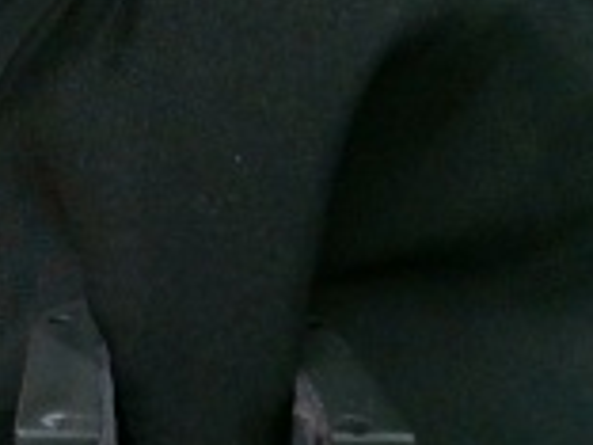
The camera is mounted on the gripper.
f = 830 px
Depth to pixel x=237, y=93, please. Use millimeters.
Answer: 82
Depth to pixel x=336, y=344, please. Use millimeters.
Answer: 91
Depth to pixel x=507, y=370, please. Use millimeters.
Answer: 105
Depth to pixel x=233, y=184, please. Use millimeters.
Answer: 81
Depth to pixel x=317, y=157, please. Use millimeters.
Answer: 82
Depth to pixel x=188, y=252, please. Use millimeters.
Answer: 80
